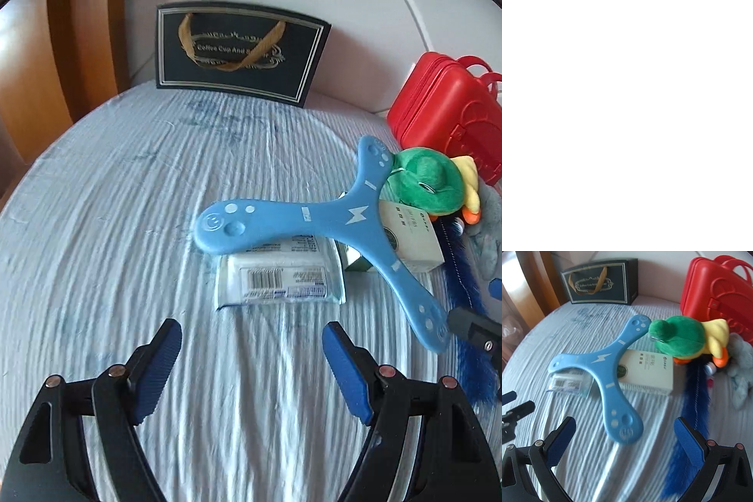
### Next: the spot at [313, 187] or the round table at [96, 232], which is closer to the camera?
The round table at [96, 232], it seems.

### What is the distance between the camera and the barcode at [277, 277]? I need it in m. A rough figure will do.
Approximately 0.18 m.

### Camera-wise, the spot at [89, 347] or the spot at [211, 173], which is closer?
It's the spot at [89, 347].

